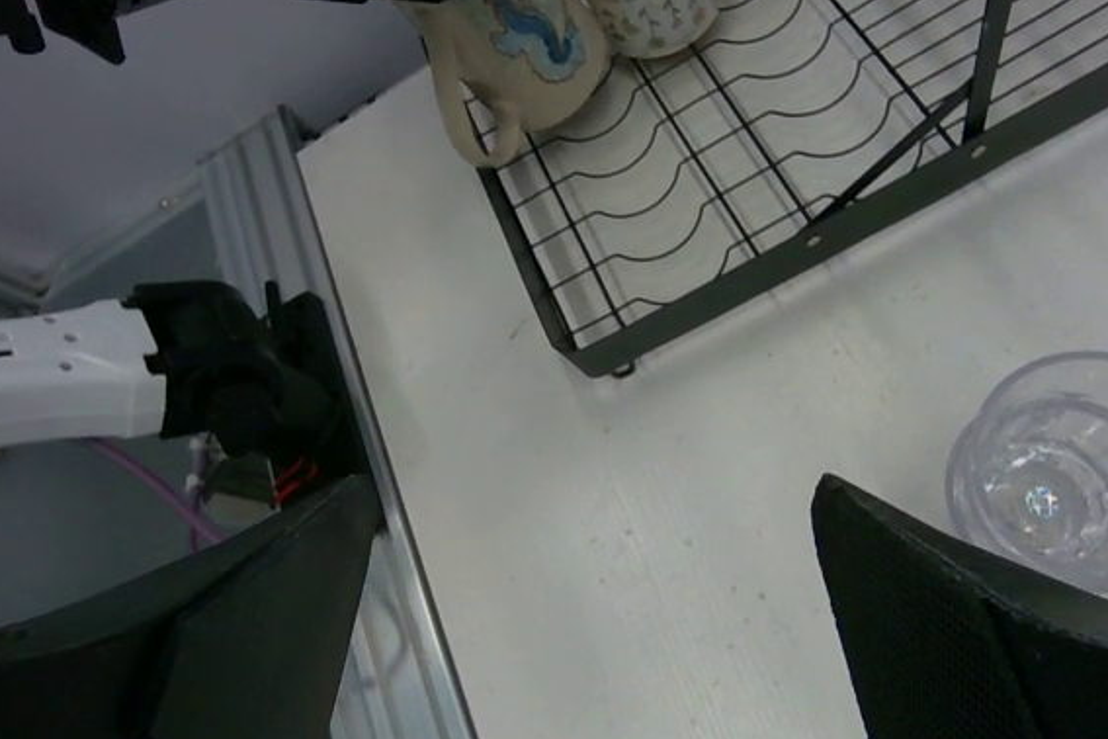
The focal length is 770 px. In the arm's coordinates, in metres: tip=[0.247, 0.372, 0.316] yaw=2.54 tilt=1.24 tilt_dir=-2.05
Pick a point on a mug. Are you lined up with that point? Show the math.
Mug: pixel (512, 36)
Spot straight below the gripper: (775, 585)
Gap right in the image ≈ -0.111 m
Gap up in the image ≈ 0.298 m
Image right, in the arm's axes = (cos(yaw), sin(yaw)) = (cos(2.54), sin(2.54)) = (-0.824, 0.566)
Image up, in the arm's axes = (-sin(yaw), cos(yaw)) = (-0.566, -0.824)
Move = gap right × image right + gap up × image up = -0.111 × (-0.824, 0.566) + 0.298 × (-0.566, -0.824) = (-0.077, -0.308) m
Target = tip + move = (0.247, 0.372) + (-0.077, -0.308) = (0.170, 0.064) m
Distance to move = √((-0.077)² + (-0.308)²) = 0.317 m
Lined up (within 0.02 m)? 0.317 ≥ 0.02, so no
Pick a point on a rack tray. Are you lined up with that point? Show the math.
Rack tray: pixel (886, 59)
Spot straight below the gripper: (775, 585)
Gap right in the image ≈ 0.093 m
Gap up in the image ≈ 0.312 m
Image right, in the arm's axes = (cos(yaw), sin(yaw)) = (cos(2.54), sin(2.54)) = (-0.824, 0.566)
Image up, in the arm's axes = (-sin(yaw), cos(yaw)) = (-0.566, -0.824)
Move = gap right × image right + gap up × image up = 0.093 × (-0.824, 0.566) + 0.312 × (-0.566, -0.824) = (-0.253, -0.204) m
Target = tip + move = (0.247, 0.372) + (-0.253, -0.204) = (-0.006, 0.168) m
Distance to move = √((-0.253)² + (-0.204)²) = 0.325 m
Lined up (within 0.02 m)? 0.325 ≥ 0.02, so no
